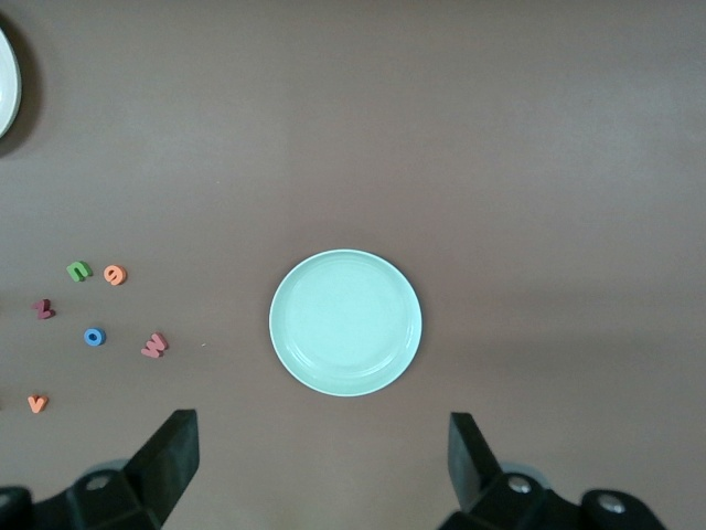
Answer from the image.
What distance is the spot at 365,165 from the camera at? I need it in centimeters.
I'd estimate 54.4 cm.
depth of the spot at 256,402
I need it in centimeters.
Maybe 60.4 cm.
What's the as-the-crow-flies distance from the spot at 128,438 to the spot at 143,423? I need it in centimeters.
Best guess: 3.6 cm.
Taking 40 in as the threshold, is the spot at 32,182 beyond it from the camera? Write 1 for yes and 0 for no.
0
